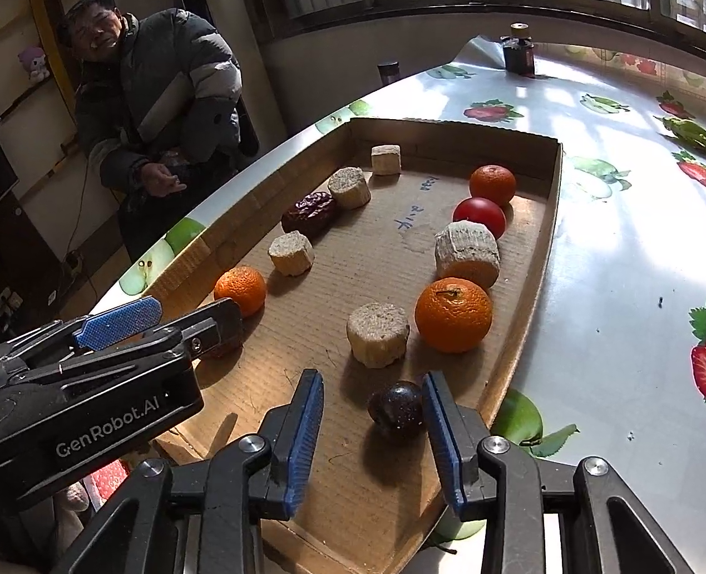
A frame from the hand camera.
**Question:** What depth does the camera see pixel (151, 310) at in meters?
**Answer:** Around 0.167 m

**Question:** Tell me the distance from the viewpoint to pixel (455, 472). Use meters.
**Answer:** Around 0.070 m

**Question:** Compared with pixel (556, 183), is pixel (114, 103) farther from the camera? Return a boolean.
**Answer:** True

